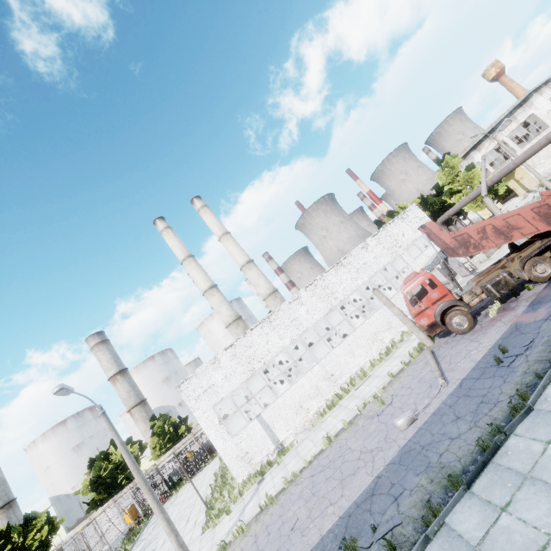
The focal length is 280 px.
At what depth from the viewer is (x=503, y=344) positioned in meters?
11.4

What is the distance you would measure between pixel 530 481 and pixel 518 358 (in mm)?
5224

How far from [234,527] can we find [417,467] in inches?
425

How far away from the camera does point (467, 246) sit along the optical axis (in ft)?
46.6

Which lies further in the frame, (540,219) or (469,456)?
(540,219)

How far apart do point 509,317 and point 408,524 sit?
1051 cm

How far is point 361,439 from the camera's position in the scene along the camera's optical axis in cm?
1283

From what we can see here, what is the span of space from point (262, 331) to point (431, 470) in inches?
563

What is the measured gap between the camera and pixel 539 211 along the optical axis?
13086mm

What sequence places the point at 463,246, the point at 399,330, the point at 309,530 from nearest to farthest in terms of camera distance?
1. the point at 309,530
2. the point at 463,246
3. the point at 399,330

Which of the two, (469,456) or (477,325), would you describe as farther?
(477,325)

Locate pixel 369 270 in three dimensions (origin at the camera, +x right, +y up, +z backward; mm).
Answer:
(8196, 412, -23953)

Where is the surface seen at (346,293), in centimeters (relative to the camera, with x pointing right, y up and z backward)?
(595, -148, -2306)

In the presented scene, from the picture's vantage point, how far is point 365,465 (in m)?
10.9

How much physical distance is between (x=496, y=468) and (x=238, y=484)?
15954 mm

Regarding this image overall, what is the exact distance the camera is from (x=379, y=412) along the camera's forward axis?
1371cm

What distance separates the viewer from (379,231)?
25.3 meters

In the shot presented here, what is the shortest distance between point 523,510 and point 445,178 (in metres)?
29.0

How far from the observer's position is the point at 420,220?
2620cm

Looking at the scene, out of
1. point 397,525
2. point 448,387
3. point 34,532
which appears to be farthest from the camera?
point 34,532

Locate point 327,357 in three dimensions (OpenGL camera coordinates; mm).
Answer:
(4012, -6332, -21219)

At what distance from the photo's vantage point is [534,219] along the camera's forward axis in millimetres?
13148
